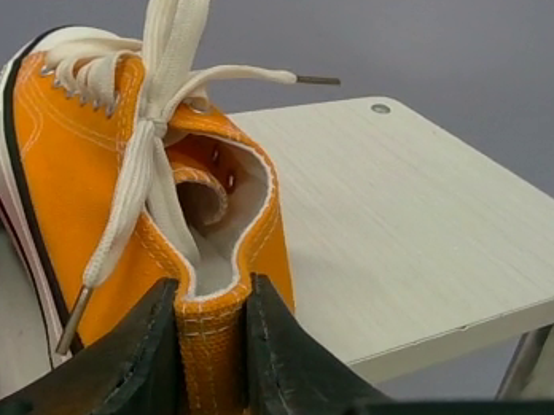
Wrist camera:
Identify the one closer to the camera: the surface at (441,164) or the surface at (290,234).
The surface at (290,234)

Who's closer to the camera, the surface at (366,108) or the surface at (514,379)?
The surface at (514,379)

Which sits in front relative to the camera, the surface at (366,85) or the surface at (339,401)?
The surface at (339,401)

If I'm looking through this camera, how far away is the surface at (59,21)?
49cm

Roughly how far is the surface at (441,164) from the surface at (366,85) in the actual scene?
13cm

